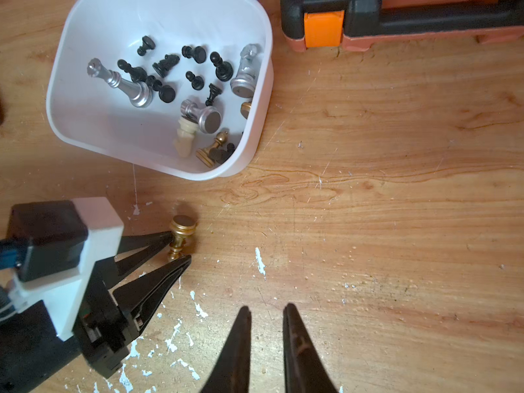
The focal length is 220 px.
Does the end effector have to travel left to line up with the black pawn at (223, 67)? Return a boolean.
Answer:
true
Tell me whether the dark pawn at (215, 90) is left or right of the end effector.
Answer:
left
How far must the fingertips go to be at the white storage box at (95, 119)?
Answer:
330 mm
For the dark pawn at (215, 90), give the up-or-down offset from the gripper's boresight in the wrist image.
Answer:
up 71 mm
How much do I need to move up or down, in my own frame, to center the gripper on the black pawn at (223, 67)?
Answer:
up 93 mm
